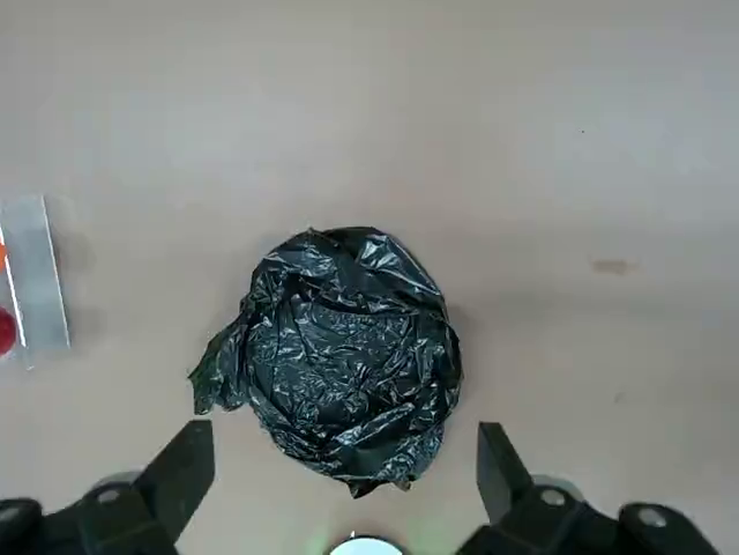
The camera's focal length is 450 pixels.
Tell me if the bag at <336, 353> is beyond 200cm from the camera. no
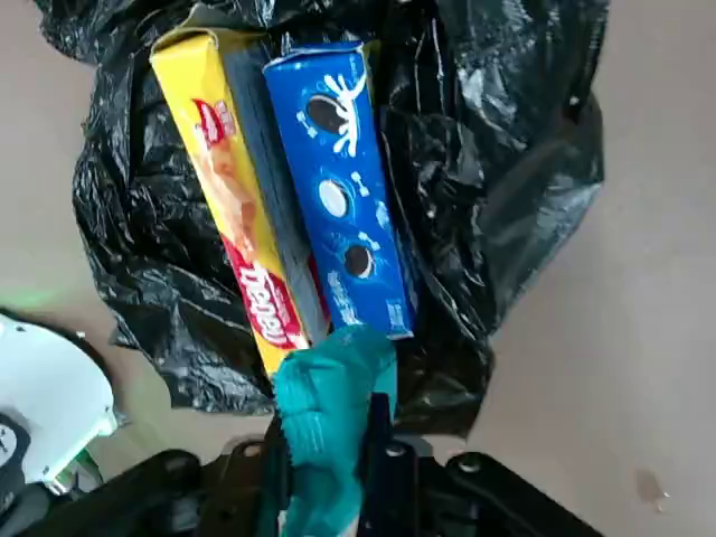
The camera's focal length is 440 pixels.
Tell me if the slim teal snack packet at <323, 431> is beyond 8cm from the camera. yes
